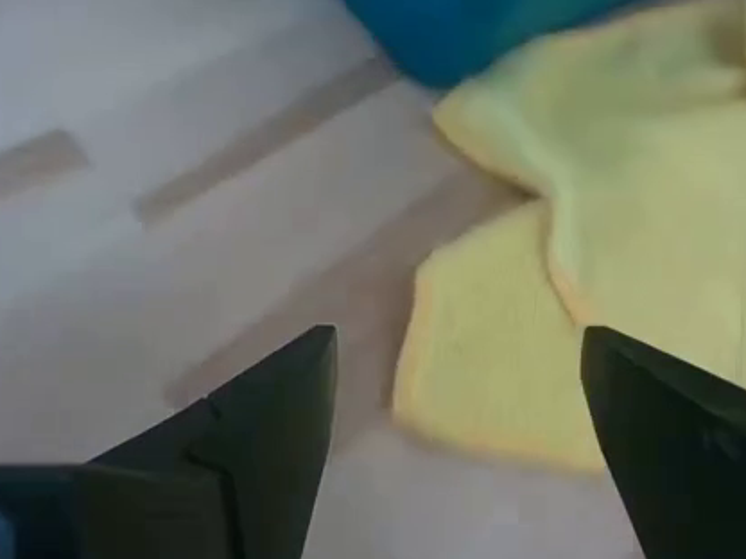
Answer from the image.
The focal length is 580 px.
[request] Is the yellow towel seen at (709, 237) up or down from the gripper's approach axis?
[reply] Down.
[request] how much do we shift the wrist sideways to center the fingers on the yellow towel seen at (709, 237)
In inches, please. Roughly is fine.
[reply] Right by 5 inches.
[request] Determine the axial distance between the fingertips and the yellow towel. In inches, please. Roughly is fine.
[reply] 5 inches.
